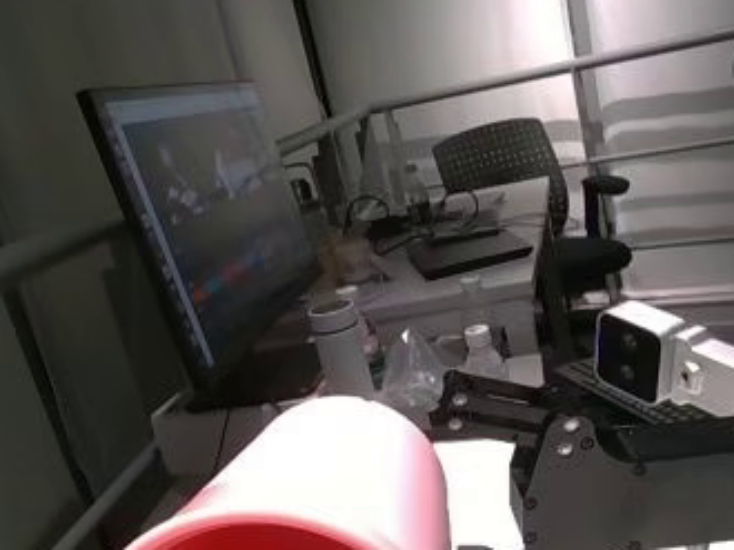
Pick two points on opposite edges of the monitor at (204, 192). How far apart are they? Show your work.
True size ≈ 37.0 cm
Endpoints: (163, 87), (260, 333)
Apparent size = sqrt((260 - 163)^2 + (333 - 87)^2) = 264 px
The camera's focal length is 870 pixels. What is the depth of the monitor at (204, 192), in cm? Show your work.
Distance from the camera = focal length * true size / apparent size = 870 * 37.0 / 264 = 121.9 cm
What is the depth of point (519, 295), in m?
1.533
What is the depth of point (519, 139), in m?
3.085
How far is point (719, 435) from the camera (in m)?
0.340
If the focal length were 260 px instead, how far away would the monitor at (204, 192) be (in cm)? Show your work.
Distance from the camera = focal length * true size / apparent size = 260 * 37.0 / 264 = 36.4 cm
